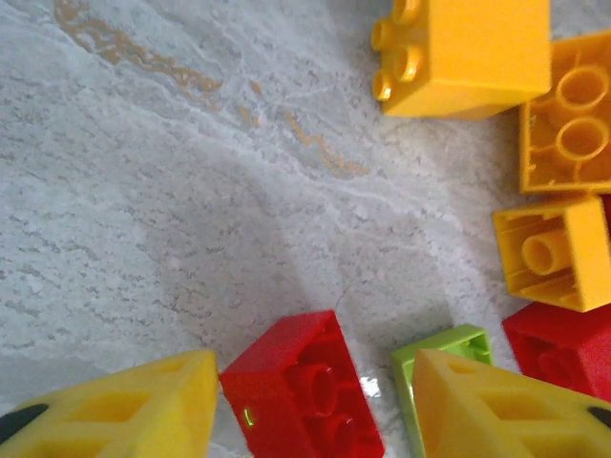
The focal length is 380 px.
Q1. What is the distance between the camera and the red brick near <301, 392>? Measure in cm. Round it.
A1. 8 centimetres

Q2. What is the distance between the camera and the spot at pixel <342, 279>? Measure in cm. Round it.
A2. 12 centimetres

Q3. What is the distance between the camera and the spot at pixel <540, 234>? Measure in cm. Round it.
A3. 12 centimetres

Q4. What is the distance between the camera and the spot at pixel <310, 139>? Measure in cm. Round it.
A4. 12 centimetres

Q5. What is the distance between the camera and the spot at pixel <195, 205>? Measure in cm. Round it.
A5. 11 centimetres

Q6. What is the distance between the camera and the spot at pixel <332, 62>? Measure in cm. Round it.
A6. 12 centimetres

